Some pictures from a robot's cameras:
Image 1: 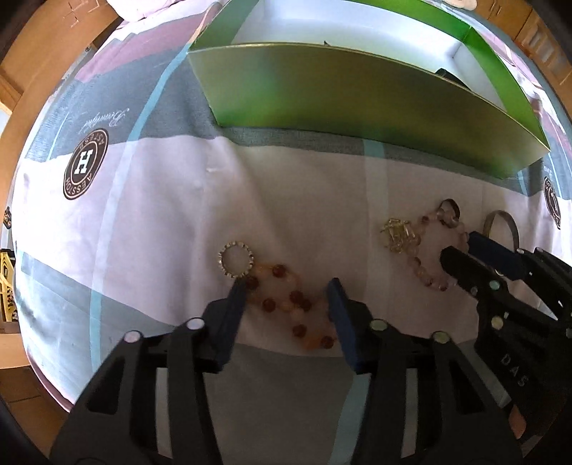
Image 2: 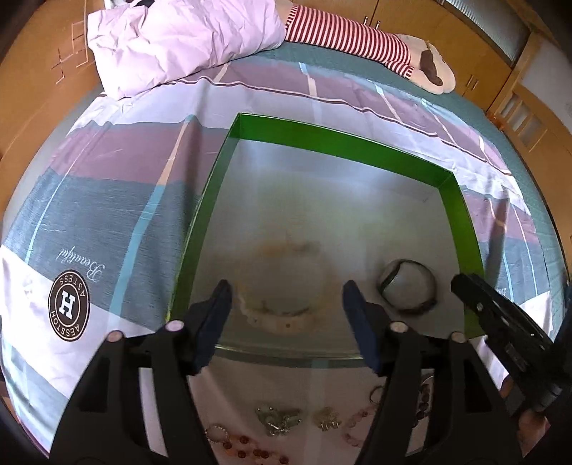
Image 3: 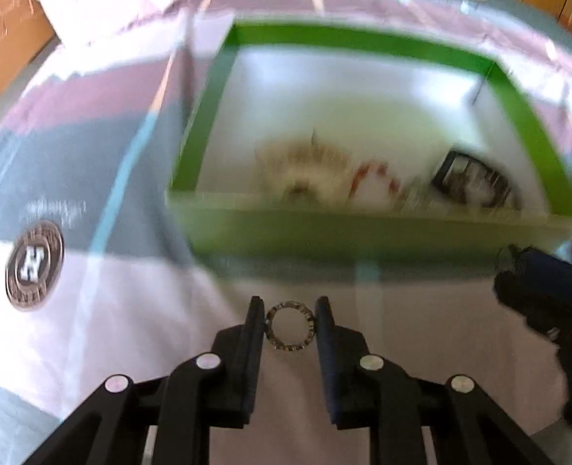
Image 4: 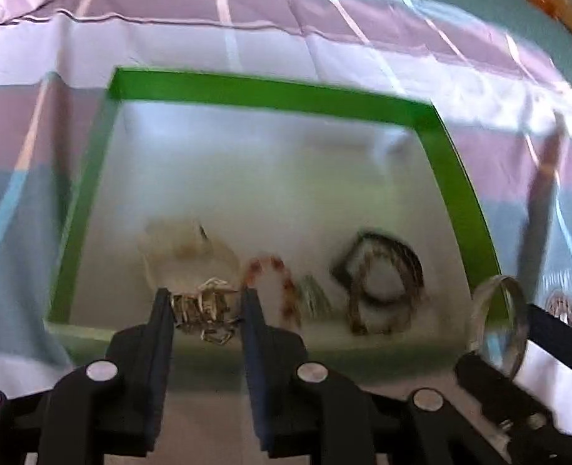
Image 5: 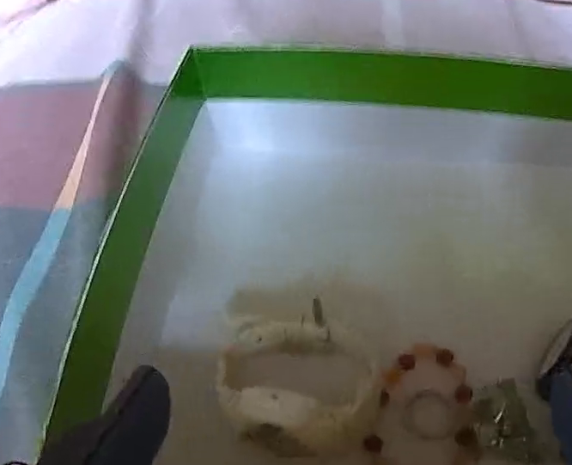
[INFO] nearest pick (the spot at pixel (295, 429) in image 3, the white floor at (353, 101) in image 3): The spot at pixel (295, 429) in image 3.
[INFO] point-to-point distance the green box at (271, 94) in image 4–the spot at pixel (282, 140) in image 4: 0.053 m.
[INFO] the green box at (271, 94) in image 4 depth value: 0.295 m.
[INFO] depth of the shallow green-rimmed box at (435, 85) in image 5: 0.246 m.
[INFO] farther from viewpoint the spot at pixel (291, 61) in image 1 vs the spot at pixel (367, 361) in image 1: The spot at pixel (291, 61) in image 1.
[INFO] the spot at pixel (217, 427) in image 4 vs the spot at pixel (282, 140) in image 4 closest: The spot at pixel (217, 427) in image 4.
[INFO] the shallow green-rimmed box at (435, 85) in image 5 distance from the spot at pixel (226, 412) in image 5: 0.179 m.
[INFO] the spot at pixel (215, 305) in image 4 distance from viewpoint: 0.121 m.
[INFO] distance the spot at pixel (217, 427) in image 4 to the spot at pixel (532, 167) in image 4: 0.479 m.
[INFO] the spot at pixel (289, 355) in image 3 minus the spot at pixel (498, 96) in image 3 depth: -0.060 m.
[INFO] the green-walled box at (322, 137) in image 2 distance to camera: 0.215 m.
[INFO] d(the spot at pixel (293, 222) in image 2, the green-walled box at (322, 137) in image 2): 0.095 m.
